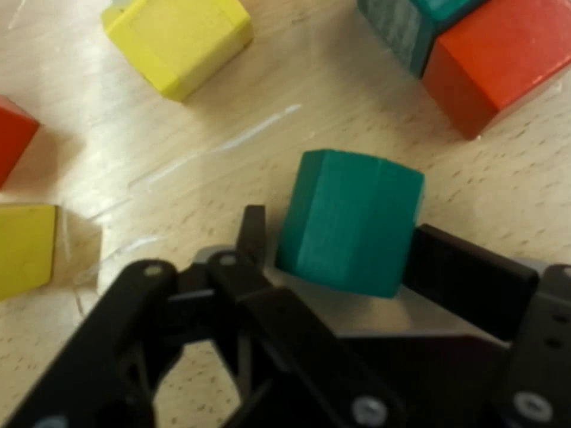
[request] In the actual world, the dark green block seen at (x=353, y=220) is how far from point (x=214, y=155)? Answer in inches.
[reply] 3.0
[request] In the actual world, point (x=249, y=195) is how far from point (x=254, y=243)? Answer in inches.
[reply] 1.8
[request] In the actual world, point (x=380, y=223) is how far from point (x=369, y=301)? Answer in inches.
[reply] 1.6
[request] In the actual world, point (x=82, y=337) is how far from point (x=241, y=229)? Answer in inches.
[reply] 2.6
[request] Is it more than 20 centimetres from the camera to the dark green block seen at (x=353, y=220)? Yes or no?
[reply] no
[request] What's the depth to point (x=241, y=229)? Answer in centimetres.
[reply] 14.5
